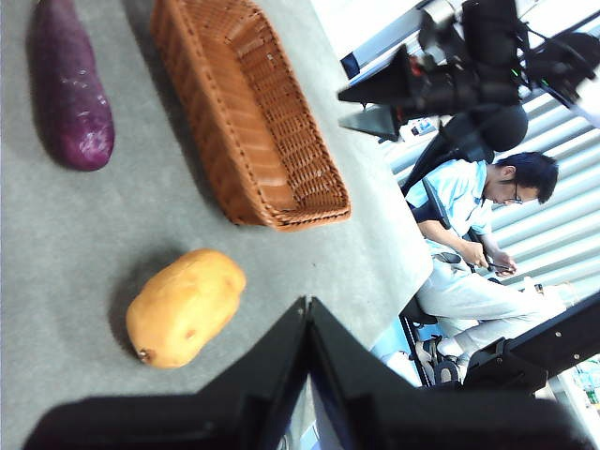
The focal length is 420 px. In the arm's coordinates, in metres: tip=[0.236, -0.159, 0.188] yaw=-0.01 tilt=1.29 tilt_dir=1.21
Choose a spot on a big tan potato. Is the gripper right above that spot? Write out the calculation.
Big tan potato: at (183, 305)
Spot straight below the gripper: (39, 436)
Gap right in the image ≈ 0.031 m
Gap up in the image ≈ 0.071 m
Image right, in the arm's axes = (cos(yaw), sin(yaw)) = (cos(-0.01), sin(-0.01)) = (1.000, -0.010)
Image up, in the arm's axes = (-sin(yaw), cos(yaw)) = (0.010, 1.000)
Move = gap right × image right + gap up × image up = 0.031 × (1.000, -0.010) + 0.071 × (0.010, 1.000) = (0.032, 0.071) m
Target = tip + move = (0.236, -0.159) + (0.032, 0.071) = (0.268, -0.088) m
Length of the move = √(0.032² + 0.071²) = 0.078 m
Lined up (within 0.02 m)? 0.078 ≥ 0.02, so no
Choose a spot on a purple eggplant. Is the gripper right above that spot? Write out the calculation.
Purple eggplant: at (70, 90)
Spot straight below the gripper: (39, 436)
Gap right in the image ≈ -0.081 m, ignoring height (the point only appears right of the landing spot because of the viewpoint)
Gap up in the image ≈ 0.184 m
Image right, in the arm's axes = (cos(yaw), sin(yaw)) = (cos(-0.01), sin(-0.01)) = (1.000, -0.010)
Image up, in the arm's axes = (-sin(yaw), cos(yaw)) = (0.010, 1.000)
Move = gap right × image right + gap up × image up = -0.081 × (1.000, -0.010) + 0.184 × (0.010, 1.000) = (-0.079, 0.185) m
Target = tip + move = (0.236, -0.159) + (-0.079, 0.185) = (0.157, 0.026) m
Length of the move = √((-0.079)² + 0.185²) = 0.201 m
Lined up (within 0.02 m)? 0.201 ≥ 0.02, so no
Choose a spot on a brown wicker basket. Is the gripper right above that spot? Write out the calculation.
Brown wicker basket: at (249, 112)
Spot straight below the gripper: (39, 436)
Gap right in the image ≈ 0.079 m
Gap up in the image ≈ 0.388 m
Image right, in the arm's axes = (cos(yaw), sin(yaw)) = (cos(-0.01), sin(-0.01)) = (1.000, -0.010)
Image up, in the arm's axes = (-sin(yaw), cos(yaw)) = (0.010, 1.000)
Move = gap right × image right + gap up × image up = 0.079 × (1.000, -0.010) + 0.388 × (0.010, 1.000) = (0.083, 0.387) m
Target = tip + move = (0.236, -0.159) + (0.083, 0.387) = (0.319, 0.228) m
Length of the move = √(0.083² + 0.387²) = 0.396 m
Lined up (within 0.02 m)? 0.396 ≥ 0.02, so no
